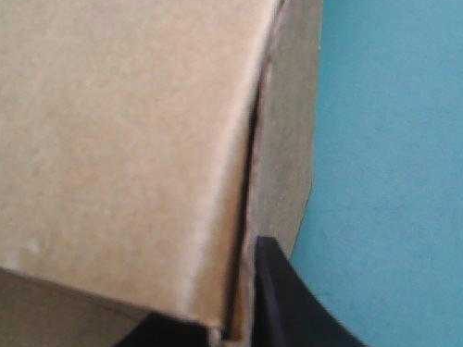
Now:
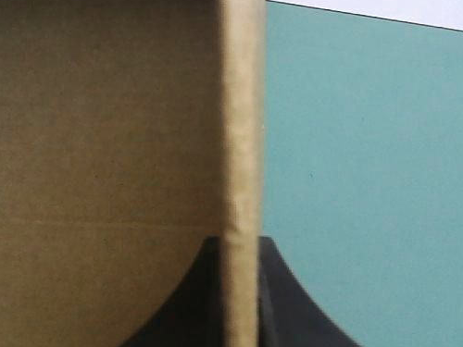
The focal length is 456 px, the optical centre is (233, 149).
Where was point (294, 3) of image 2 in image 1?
out of view
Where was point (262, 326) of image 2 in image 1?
on the gripper
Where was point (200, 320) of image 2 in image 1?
on the gripper
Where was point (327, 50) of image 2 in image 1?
out of view
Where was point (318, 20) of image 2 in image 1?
out of view
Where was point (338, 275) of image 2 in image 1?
out of view
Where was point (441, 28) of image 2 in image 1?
out of view
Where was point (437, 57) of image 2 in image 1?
out of view
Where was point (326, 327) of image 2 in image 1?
on the gripper
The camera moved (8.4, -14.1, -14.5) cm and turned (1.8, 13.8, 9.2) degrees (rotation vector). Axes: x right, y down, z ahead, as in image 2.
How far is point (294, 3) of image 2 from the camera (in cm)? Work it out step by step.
Match in image 1: out of view, so can't triangulate
Depth by eye ≈ 53.4 cm
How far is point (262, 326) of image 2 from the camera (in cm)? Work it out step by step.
Match in image 1: it moves with the camera, so can't triangulate
Depth by eye ≈ 8.0 cm
